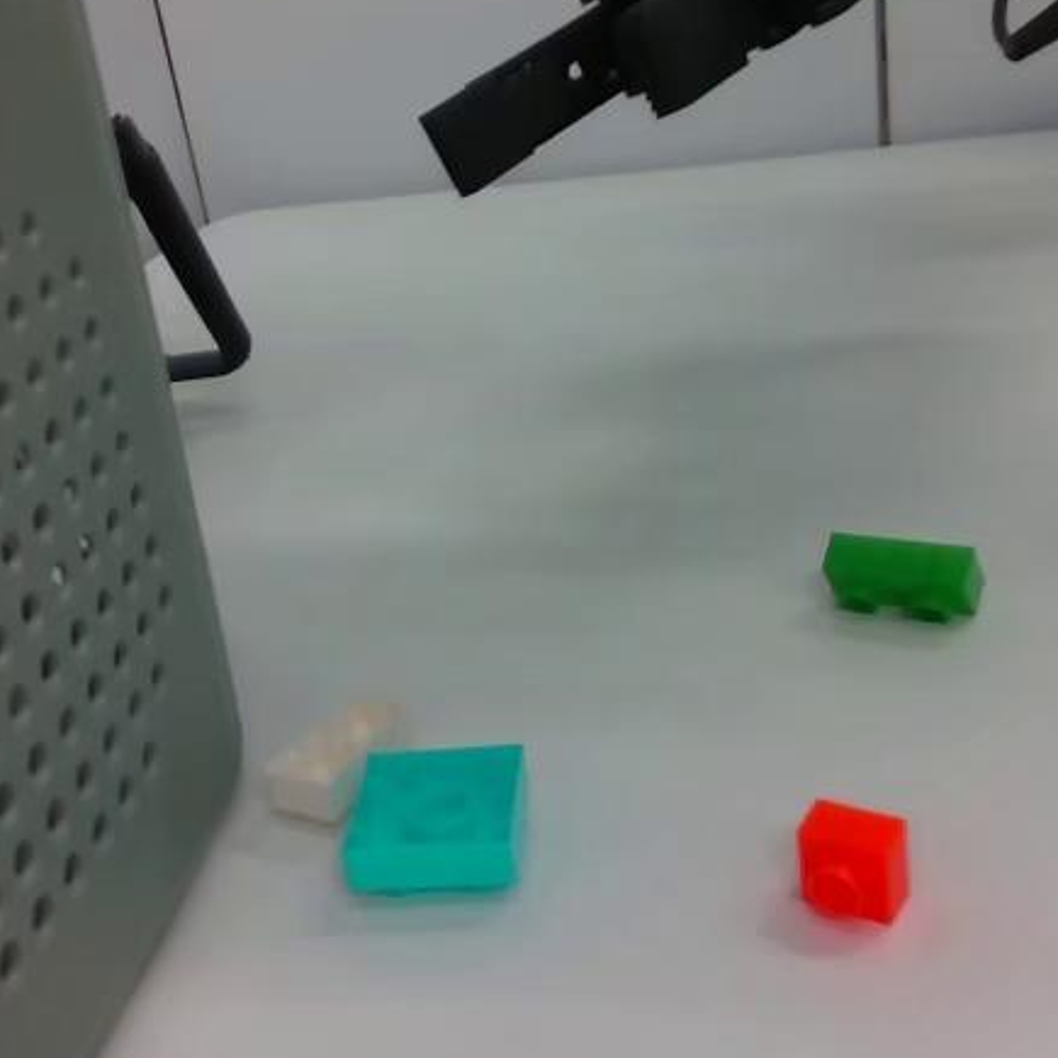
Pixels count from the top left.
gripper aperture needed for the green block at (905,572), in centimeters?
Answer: 1.7 centimeters wide.
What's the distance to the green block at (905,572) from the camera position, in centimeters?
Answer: Close to 33.1 centimeters.
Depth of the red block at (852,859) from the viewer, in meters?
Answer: Maybe 0.248 meters.
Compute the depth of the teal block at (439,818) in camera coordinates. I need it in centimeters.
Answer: Somewhere near 27.9 centimeters.
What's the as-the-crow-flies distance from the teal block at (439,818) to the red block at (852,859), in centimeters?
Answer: It's about 7.5 centimeters.
